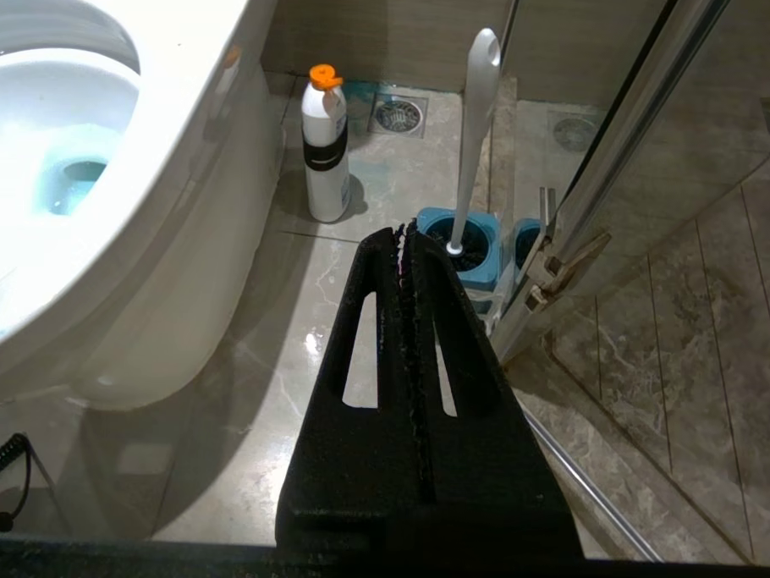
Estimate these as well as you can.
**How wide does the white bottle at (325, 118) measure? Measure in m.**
0.057

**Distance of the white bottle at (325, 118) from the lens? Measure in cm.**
69.8

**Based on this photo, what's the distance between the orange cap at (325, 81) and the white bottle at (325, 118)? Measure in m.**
0.053

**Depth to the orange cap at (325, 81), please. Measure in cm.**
65.5

